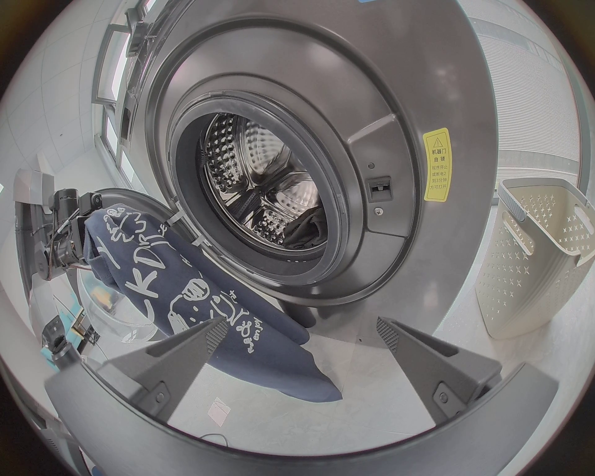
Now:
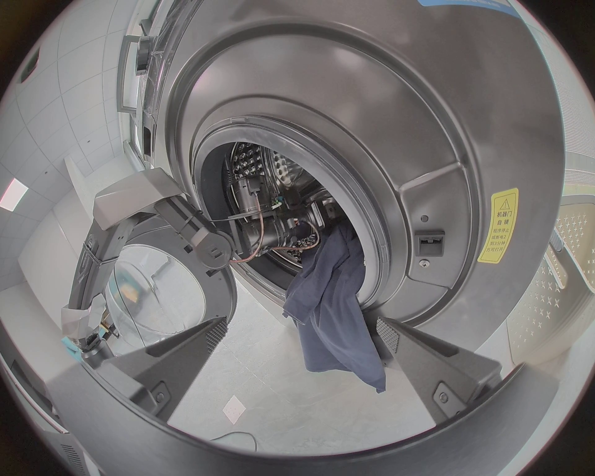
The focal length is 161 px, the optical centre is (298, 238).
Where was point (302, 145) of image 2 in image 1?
[268, 111]
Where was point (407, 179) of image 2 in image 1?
[353, 132]
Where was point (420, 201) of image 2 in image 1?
[365, 151]
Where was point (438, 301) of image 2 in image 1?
[398, 252]
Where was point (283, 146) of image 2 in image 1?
[252, 112]
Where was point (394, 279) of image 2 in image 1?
[355, 232]
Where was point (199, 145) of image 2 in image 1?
[178, 120]
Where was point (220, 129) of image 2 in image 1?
[199, 103]
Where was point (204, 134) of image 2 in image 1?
[184, 108]
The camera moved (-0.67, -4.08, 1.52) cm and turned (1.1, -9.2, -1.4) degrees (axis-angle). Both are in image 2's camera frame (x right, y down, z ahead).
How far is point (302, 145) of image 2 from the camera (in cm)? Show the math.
In image 1: (268, 111)
Lens distortion: too large to triangulate
Depth by eye ≈ 10.4 cm
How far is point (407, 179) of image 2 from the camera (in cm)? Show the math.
In image 1: (353, 132)
Lens distortion: too large to triangulate
Depth by eye ≈ 8.4 cm
